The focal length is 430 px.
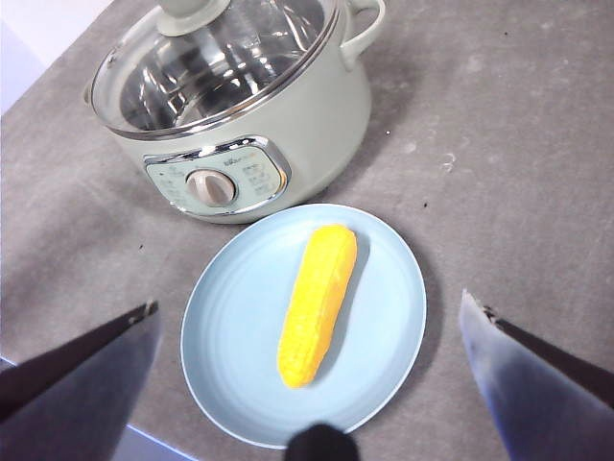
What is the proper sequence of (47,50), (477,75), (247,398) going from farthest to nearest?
(47,50), (477,75), (247,398)

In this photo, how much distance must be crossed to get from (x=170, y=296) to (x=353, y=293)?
0.182m

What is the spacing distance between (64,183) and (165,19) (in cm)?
31.9

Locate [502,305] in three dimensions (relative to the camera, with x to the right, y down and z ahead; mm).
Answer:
(136, 56, 315)

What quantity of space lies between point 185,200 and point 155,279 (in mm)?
105

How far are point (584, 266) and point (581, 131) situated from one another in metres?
0.134

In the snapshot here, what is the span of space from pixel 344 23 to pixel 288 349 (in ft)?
0.862

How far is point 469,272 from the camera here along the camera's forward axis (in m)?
0.336

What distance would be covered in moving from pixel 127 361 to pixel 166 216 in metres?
0.400

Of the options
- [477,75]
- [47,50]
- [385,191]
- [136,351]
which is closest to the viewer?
[136,351]

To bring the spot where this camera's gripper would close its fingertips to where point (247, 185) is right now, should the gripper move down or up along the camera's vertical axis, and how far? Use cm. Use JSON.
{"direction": "up", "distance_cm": 6.2}

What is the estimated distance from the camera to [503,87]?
432 millimetres

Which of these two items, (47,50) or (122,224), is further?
(47,50)

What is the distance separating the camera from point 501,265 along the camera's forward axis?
0.331m

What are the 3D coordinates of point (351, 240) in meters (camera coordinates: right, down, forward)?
(0.030, 0.009, 0.353)

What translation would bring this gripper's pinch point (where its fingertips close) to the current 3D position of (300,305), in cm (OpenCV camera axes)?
(-1.0, 3.1, 18.8)

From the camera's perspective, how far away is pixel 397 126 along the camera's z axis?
44.8 centimetres

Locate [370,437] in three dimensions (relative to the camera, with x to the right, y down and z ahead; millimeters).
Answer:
(38, 140, 293)

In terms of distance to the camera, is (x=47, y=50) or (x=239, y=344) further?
(x=47, y=50)

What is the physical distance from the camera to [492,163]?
38.6 cm

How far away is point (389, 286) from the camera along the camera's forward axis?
1.128 feet

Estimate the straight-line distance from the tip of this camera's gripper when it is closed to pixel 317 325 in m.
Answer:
0.184

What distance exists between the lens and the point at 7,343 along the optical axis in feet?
1.465

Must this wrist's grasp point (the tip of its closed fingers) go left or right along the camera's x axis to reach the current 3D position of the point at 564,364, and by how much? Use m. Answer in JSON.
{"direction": "right", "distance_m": 0.054}

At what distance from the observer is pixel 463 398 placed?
28.9 centimetres

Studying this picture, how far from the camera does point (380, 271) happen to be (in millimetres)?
355

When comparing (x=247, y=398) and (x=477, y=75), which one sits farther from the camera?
(x=477, y=75)
